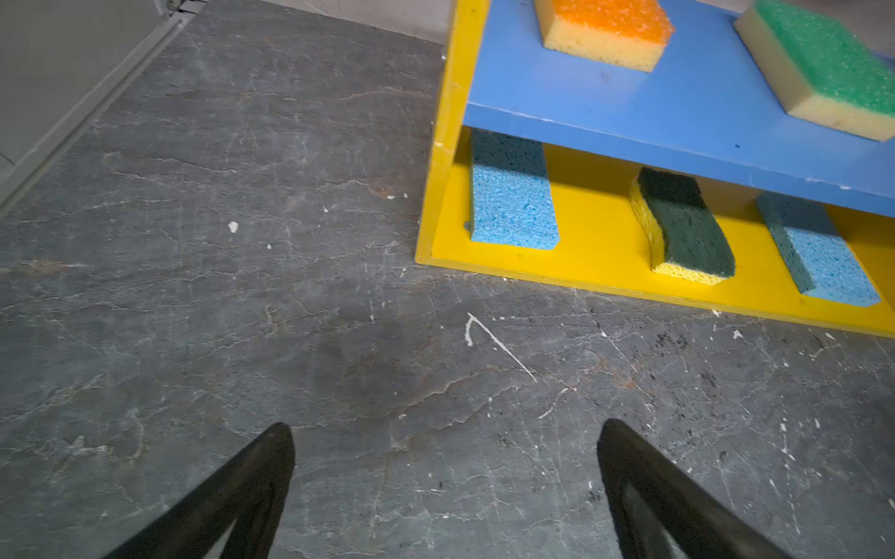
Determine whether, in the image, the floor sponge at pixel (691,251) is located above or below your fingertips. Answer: above
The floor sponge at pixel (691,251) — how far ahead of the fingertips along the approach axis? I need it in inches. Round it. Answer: 8in
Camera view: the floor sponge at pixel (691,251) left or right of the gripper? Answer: right
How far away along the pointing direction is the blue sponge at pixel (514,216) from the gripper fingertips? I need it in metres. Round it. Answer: 0.20m
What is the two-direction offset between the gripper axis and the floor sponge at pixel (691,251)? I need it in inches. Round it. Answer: 9in right, 1in down
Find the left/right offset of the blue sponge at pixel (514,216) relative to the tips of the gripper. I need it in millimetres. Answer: 59mm right
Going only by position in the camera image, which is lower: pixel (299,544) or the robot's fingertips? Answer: pixel (299,544)
